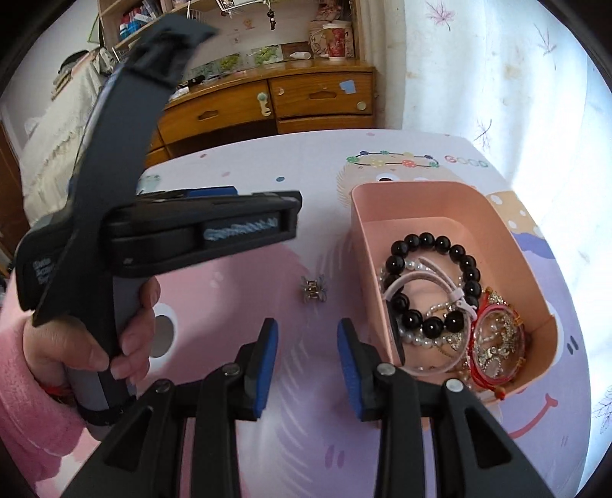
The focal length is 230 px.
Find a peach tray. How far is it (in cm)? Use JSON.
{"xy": [387, 210], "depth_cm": 20.3}
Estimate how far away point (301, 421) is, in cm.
12.7
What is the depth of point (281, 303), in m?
0.180
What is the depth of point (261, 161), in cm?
31.3
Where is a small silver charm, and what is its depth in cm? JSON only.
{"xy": [313, 289], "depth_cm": 17.9}
